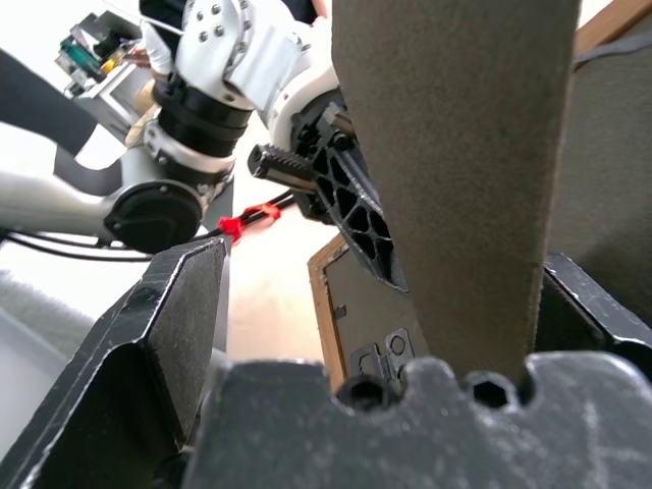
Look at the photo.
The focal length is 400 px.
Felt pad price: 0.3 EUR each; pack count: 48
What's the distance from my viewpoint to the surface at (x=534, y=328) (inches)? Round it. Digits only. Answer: 3
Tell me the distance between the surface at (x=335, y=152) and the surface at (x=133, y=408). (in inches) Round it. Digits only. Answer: 4
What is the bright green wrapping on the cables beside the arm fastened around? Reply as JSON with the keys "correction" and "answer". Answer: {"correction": "The wrapping is red, not bright green.", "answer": "It is around the black cables."}
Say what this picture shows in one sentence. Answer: A close-up view past dark gripper jaws shows a flat brown panel in front of a white and black robot arm, with a cluttered area in the background.
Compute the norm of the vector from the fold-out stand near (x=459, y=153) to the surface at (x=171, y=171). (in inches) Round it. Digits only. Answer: 9
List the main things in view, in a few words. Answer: Robot arm, grippers, brown board, wood-edged frame, cables
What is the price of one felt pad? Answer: One felt pad costs 0.3 EUR.
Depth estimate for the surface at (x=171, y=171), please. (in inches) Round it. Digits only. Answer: 10
